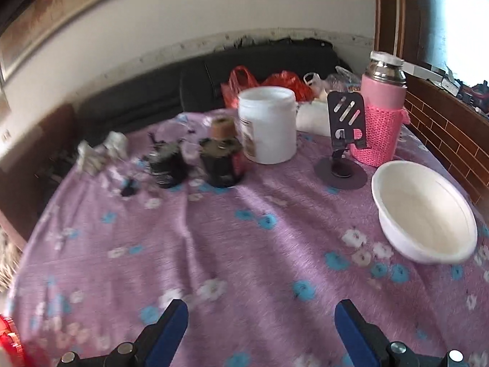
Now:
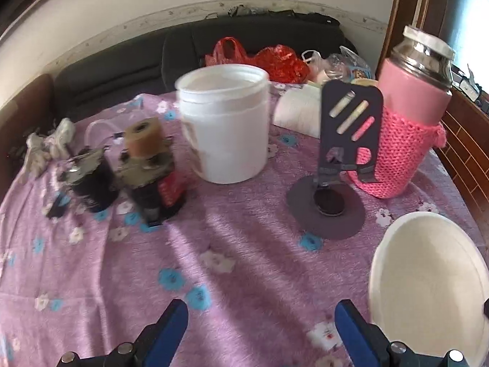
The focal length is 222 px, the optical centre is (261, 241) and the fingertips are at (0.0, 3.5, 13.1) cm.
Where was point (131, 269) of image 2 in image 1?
[211, 213]
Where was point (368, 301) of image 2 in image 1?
[378, 219]
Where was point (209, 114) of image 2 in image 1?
[261, 115]
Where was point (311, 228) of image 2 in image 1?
[332, 184]
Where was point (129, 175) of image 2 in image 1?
[209, 152]
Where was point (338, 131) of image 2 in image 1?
[339, 120]
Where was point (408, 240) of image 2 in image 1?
[394, 178]
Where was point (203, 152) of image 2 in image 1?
[257, 141]
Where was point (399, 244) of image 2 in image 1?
[388, 181]
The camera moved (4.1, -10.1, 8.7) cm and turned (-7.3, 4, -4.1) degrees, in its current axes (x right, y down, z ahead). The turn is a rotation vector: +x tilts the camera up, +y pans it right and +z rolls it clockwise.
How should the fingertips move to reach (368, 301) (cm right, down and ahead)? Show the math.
In image 1: (378, 219)
Lens distortion: too large to triangulate
Estimated depth ≈ 17.1 cm
Right of the camera ≈ 9.2 cm
Down from the camera ≈ 5.1 cm
From the fingertips = (right, down, depth) - fingertips = (9.2, 5.1, 17.1) - (0.0, 3.5, 13.1) = (9.2, 1.6, 4.0) cm
Between the fingers? no
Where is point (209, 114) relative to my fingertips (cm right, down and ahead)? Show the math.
In image 1: (261, 115)
Lens distortion: too large to triangulate
Estimated depth ≈ 15.3 cm
Right of the camera ≈ -4.2 cm
Down from the camera ≈ -10.2 cm
From the fingertips = (right, down, depth) - fingertips = (-4.2, -10.2, 15.3) - (0.0, 3.5, 13.1) = (-4.2, -13.7, 2.2) cm
Between the fingers? no
